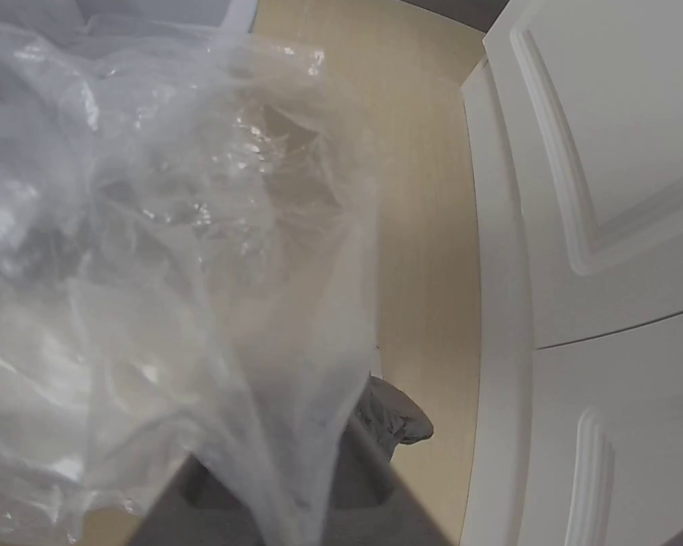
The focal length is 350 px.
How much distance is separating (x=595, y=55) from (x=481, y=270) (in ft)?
0.802

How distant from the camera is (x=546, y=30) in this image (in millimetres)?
288

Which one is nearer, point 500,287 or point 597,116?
point 597,116

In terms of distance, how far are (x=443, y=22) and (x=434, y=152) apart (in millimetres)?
332

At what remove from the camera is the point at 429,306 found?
36.5cm

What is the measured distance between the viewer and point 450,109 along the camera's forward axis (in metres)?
0.465

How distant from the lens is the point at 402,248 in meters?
0.374

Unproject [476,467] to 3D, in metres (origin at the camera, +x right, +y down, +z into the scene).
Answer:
(0.133, 0.191, 0.330)

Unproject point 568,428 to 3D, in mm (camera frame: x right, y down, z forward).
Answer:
(163, 116, 232)

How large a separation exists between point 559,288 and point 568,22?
0.246 meters

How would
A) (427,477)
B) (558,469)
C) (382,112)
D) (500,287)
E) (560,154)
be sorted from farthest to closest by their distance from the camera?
(382,112) → (500,287) → (427,477) → (560,154) → (558,469)

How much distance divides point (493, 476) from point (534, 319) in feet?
0.481

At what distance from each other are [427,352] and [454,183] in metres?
0.206

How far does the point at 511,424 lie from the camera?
30.1cm

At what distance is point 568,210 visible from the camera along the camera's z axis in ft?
0.879

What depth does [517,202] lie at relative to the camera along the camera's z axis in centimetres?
34.2

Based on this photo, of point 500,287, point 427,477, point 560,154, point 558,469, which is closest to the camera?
point 558,469

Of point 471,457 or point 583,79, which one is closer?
point 583,79

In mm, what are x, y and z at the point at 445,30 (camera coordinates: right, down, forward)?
(203, -417, 532)

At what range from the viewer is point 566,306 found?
0.260 m

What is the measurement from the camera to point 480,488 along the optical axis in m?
0.316
